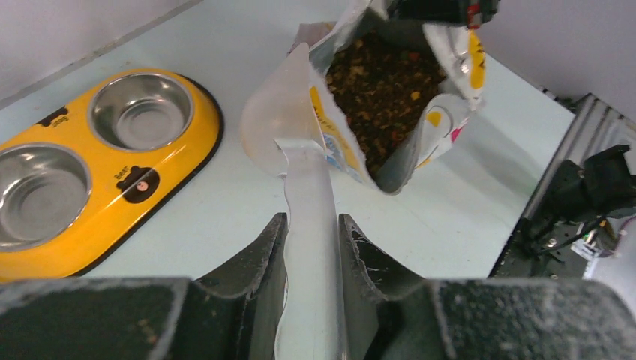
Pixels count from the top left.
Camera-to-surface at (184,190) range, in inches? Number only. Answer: 18.3
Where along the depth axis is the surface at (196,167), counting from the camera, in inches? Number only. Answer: 18.9
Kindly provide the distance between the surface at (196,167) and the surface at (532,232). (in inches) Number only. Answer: 21.2
